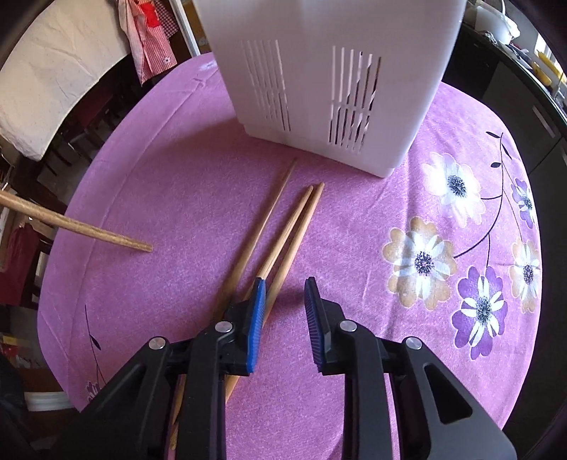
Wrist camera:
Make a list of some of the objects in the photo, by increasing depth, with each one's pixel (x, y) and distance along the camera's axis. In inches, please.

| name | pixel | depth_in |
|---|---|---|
| wooden chopstick | [226, 292] | 5.3 |
| wooden chopstick | [264, 271] | 5.3 |

